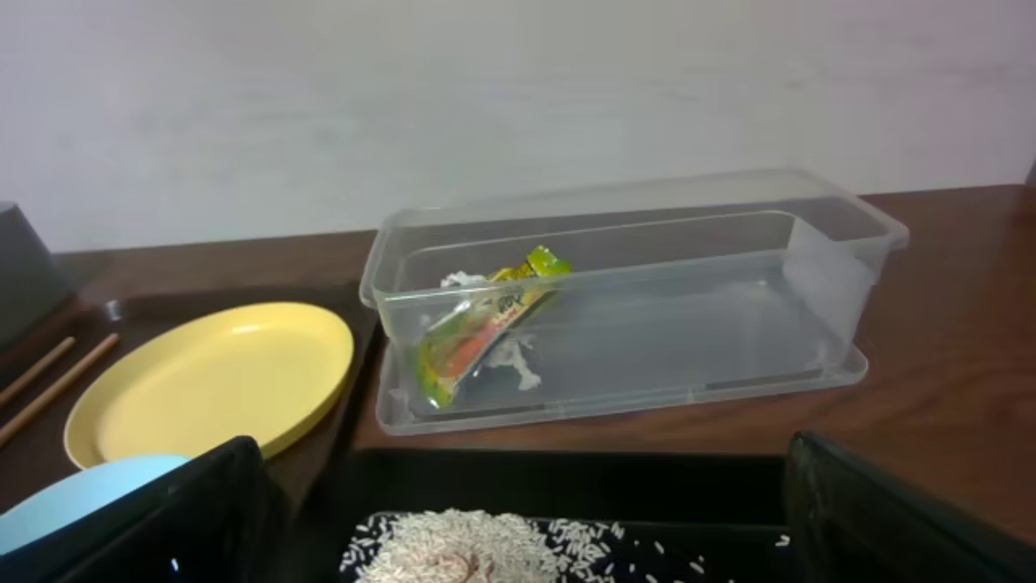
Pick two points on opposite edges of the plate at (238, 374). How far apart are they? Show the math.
Real size ≈ 18.1 cm
Edge pixels: (86, 391), (343, 375)
Apparent size = sqrt((343 - 86)^2 + (391 - 375)^2) = 257 px
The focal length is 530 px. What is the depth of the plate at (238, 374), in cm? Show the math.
Distance from the camera = focal length * real size / apparent size = 530 * 18.1 / 257 = 37.3 cm
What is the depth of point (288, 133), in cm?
56.8
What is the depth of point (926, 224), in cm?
52.3
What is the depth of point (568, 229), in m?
0.404
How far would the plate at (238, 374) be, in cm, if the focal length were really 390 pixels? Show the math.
Distance from the camera = focal length * real size / apparent size = 390 * 18.1 / 257 = 27.5 cm
